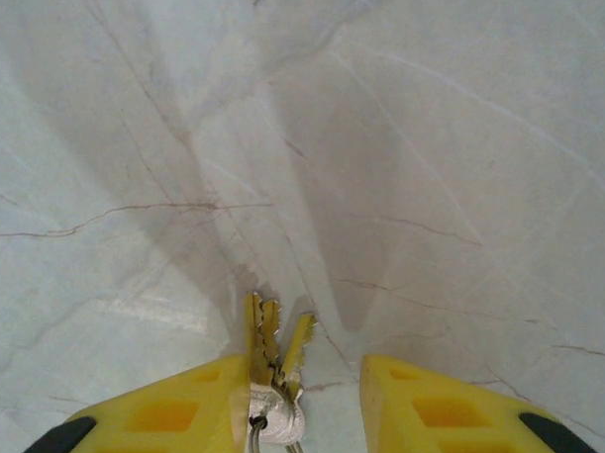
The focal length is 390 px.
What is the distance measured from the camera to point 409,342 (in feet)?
0.31

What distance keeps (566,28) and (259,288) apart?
8.4cm

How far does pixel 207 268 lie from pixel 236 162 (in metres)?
0.03

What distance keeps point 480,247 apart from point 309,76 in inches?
2.11

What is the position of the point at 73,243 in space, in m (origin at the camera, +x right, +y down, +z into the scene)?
(-0.057, 0.004, 0.095)

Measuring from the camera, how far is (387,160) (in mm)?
85

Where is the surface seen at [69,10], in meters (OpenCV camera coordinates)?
(-0.050, -0.046, 0.082)

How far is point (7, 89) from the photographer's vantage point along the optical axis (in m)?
0.09

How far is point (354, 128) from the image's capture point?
8.4 cm

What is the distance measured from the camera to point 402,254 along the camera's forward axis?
0.09 metres

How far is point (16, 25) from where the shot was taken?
8.4 centimetres

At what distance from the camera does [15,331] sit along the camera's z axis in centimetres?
10.3

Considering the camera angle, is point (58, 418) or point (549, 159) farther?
point (58, 418)

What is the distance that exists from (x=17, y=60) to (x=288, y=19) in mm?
61

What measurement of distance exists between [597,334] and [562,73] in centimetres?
6.0

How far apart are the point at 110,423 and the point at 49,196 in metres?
0.06

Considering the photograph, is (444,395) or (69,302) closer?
(444,395)

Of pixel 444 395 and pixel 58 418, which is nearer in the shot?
pixel 444 395

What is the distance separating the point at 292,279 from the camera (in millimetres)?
93

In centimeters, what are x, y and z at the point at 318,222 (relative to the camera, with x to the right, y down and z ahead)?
(0.4, -0.1, 8.9)

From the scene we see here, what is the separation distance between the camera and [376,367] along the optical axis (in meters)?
0.08
